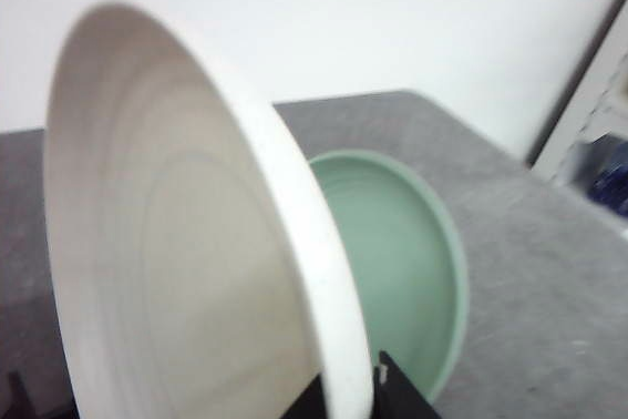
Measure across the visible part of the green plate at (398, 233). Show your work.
Actual span ~ 16.2 cm
Edge pixels: (369, 152), (442, 385)
Span in the image = sqrt((442 - 369)**2 + (385 - 152)**2) = 244 px
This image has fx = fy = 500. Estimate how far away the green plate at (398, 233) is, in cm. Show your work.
Distance from the camera = focal length * actual span / span in the image = 500 * 16.2 / 244 = 33.2 cm
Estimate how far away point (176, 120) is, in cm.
15.7
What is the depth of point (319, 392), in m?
0.102
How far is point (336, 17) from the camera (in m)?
0.735
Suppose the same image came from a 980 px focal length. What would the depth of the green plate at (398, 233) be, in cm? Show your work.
Distance from the camera = focal length * actual span / span in the image = 980 * 16.2 / 244 = 65.1 cm
